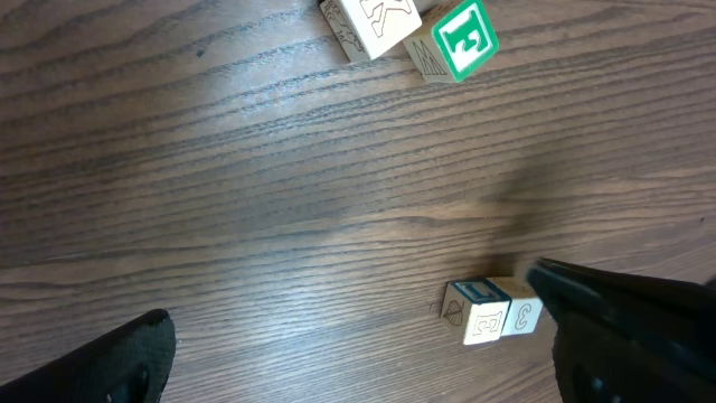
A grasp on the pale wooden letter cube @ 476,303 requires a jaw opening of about 45 mm.
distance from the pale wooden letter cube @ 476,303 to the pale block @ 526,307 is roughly 43 mm
